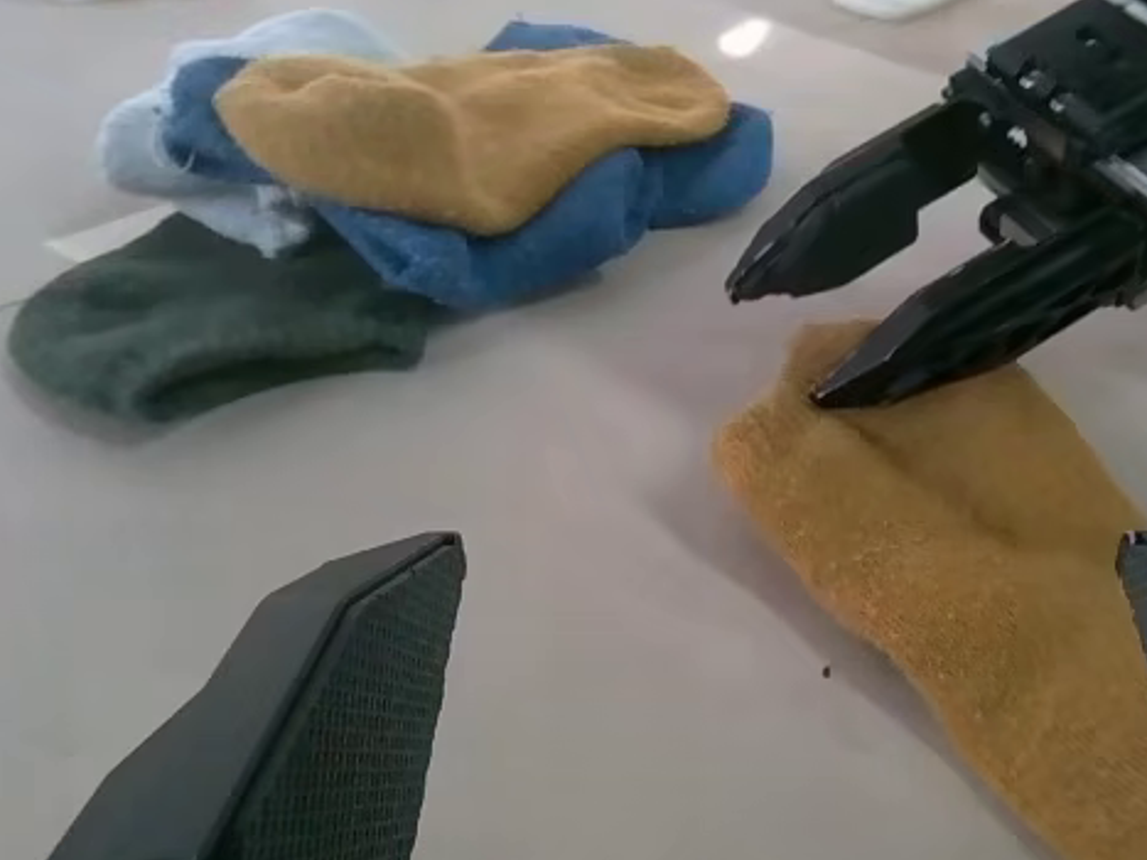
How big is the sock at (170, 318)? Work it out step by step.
True size ≈ 9.2 cm
Edge pixels: (10, 355), (372, 273)
Size in pixels = √((372 - 10)² + (355 - 273)²) = 371 px
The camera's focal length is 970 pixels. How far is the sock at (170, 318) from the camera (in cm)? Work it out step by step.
Distance = focal length · true size / size in pixels = 970 · 9.2 / 371 = 24.1 cm
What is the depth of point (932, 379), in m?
0.219
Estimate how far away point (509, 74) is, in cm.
31.2
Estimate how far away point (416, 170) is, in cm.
25.4
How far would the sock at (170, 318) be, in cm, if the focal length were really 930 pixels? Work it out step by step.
Distance = focal length · true size / size in pixels = 930 · 9.2 / 371 = 23.1 cm
